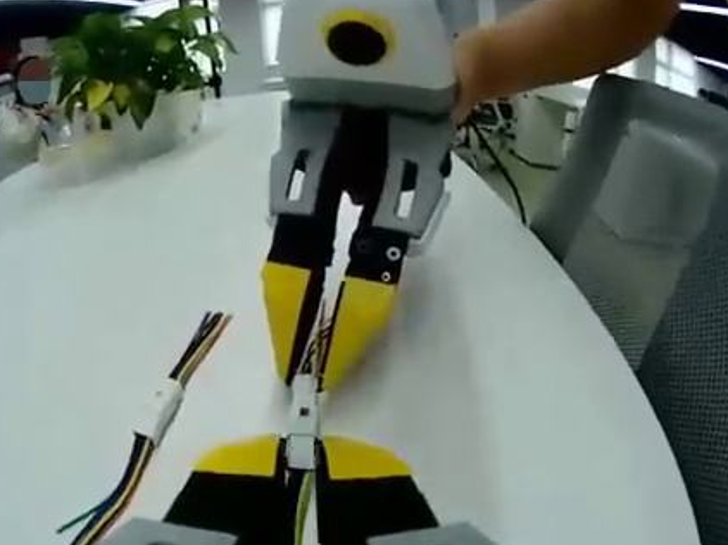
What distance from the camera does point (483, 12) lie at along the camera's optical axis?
4.062 meters

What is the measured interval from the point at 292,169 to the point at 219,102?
149.8cm

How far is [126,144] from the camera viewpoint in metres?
0.534

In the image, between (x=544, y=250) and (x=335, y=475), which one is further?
(x=544, y=250)

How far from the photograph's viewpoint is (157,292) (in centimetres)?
22.7

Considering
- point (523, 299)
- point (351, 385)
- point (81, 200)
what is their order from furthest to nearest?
point (81, 200), point (523, 299), point (351, 385)

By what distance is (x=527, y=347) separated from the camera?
19.2cm

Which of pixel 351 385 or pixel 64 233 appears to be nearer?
pixel 351 385

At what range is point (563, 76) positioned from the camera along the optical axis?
0.244 m

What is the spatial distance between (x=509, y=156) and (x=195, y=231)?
390.5 centimetres

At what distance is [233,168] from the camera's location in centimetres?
47.4

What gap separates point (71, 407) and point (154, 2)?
6.557 m

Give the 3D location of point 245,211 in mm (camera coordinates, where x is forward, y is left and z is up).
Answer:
(342, 115, 61)

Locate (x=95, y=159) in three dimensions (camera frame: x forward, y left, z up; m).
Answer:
(0.498, 0.470, 0.206)

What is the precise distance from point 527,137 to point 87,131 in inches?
141.49

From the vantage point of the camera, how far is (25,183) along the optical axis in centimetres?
56.5

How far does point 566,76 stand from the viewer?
24.4 centimetres
